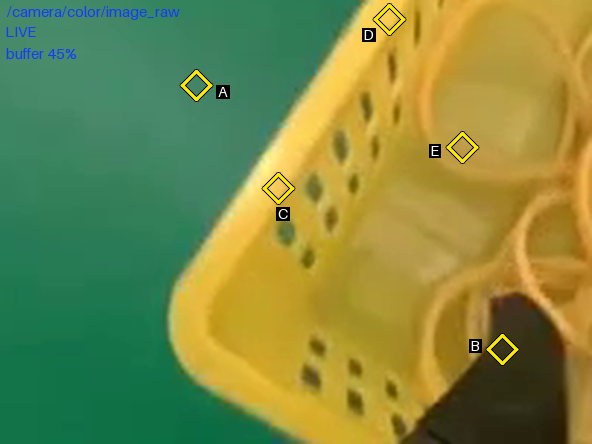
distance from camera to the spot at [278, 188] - 117 mm.
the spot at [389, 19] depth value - 118 mm.
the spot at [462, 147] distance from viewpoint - 176 mm.
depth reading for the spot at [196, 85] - 180 mm.
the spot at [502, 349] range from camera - 92 mm.
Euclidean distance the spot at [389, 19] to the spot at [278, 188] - 25 mm.
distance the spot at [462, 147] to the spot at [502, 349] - 89 mm.
